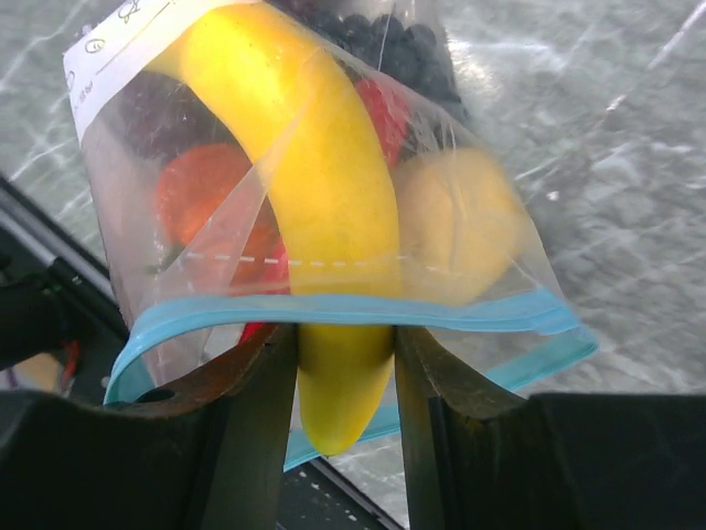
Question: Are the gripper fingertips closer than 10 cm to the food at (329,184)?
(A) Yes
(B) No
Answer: (A)

